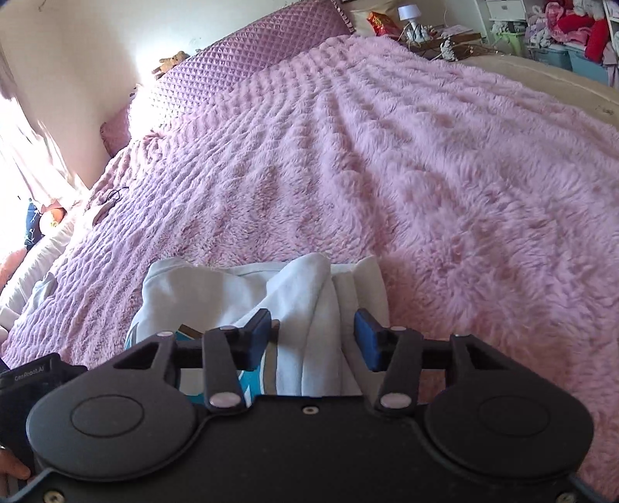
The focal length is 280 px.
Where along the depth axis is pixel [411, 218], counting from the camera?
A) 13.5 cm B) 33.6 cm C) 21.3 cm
C
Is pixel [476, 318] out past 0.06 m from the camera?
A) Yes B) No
A
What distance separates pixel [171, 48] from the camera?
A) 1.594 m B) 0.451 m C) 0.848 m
A
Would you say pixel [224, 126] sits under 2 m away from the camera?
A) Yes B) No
A
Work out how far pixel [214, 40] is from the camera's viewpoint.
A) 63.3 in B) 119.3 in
A
